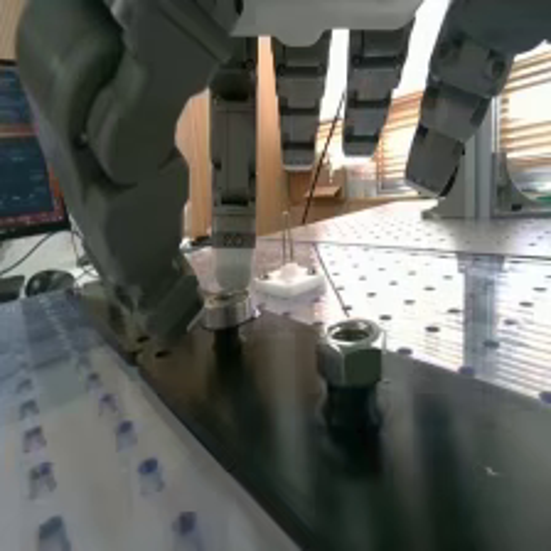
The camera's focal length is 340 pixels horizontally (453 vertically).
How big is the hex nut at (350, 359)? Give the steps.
Real size ≈ 1.9 cm
Edges: (350, 321), (350, 387)
Apparent size = 387 - 321 = 66 px
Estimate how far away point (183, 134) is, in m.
2.672
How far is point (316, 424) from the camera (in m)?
0.095
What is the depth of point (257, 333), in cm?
15.9
